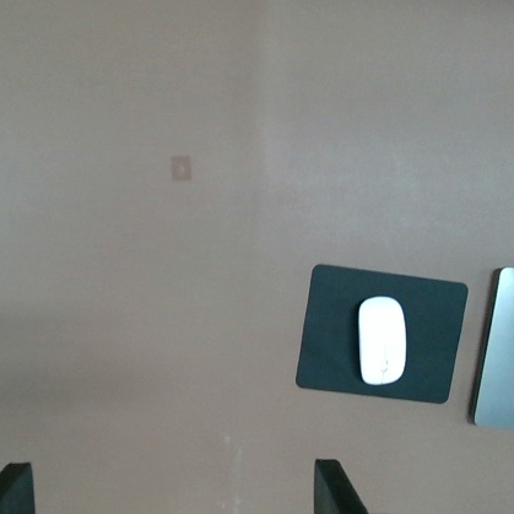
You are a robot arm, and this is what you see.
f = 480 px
Measured along its longest side, the mouse at x=380, y=314 is about 11.2 cm.
The physical width of the mouse at x=380, y=314 comes out to 5.9 cm.
The z-distance from the camera to the mouse at x=380, y=314 is 59.2 cm.
